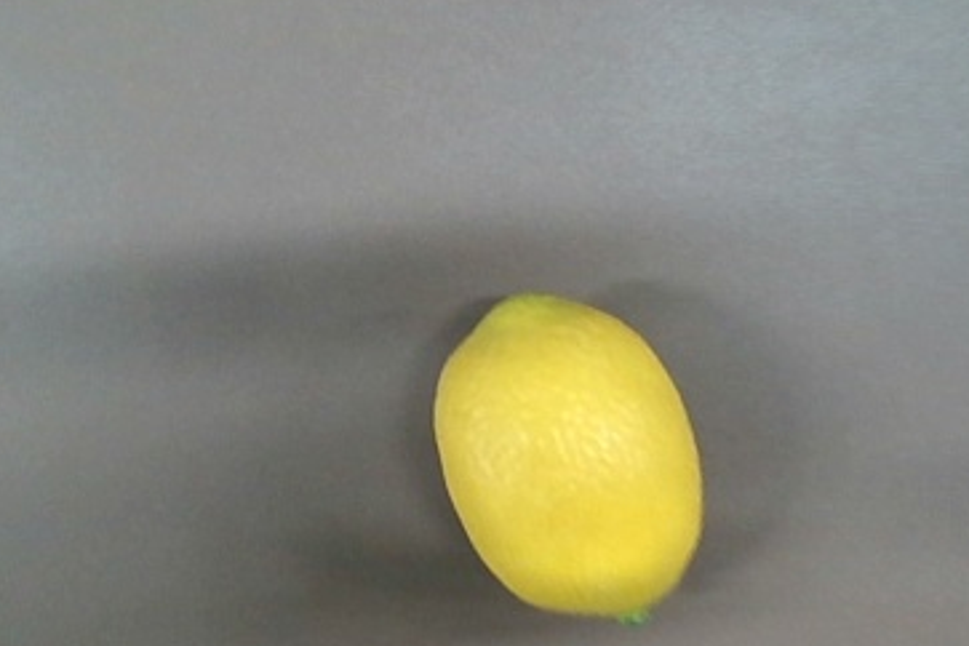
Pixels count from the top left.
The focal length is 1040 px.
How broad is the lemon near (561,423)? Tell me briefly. About 0.063 metres.
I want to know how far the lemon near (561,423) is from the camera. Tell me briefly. 0.245 metres from the camera.
